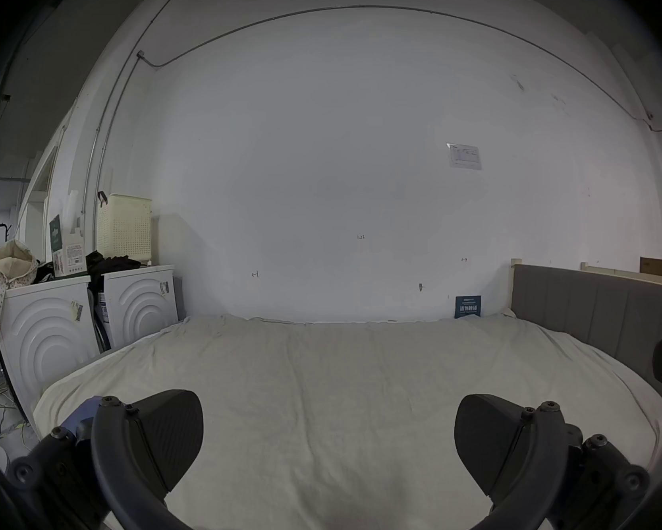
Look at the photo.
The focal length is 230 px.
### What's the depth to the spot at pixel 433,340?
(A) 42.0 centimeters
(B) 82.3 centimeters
B

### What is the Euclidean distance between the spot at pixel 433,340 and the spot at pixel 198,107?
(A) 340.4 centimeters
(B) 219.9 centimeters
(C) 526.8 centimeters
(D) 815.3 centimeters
B

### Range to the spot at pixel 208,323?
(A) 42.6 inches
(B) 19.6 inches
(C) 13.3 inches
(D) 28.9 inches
A

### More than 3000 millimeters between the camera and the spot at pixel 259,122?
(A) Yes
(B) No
B

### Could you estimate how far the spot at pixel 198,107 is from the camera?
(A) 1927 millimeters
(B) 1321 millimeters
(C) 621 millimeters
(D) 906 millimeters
B

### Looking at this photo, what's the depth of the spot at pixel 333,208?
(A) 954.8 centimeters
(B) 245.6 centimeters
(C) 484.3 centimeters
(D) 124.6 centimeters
D

